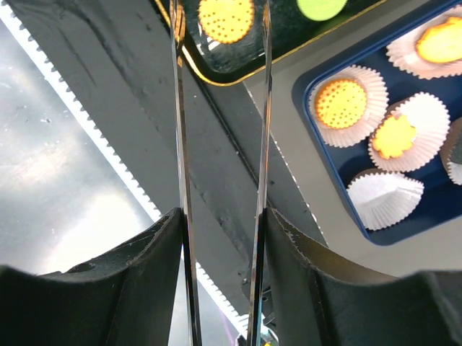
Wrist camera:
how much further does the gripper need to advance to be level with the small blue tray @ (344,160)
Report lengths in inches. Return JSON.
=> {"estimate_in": 5.1}
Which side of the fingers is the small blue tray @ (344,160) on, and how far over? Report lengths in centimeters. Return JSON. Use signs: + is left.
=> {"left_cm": -12.8}
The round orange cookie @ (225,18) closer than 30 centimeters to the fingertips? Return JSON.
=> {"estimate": true}
